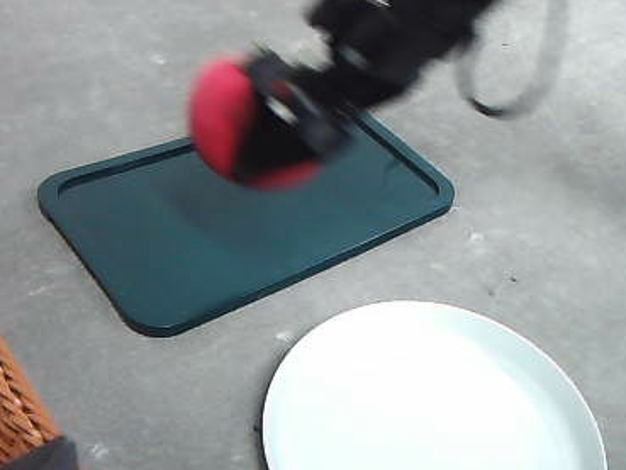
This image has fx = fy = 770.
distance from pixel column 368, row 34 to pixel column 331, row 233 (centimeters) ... 16.4
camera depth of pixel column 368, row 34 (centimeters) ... 42.3
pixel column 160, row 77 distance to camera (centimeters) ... 67.9
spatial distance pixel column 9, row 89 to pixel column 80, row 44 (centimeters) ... 9.0
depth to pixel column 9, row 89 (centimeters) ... 63.7
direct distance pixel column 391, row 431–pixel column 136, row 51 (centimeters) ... 43.8
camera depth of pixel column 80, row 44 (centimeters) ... 70.1
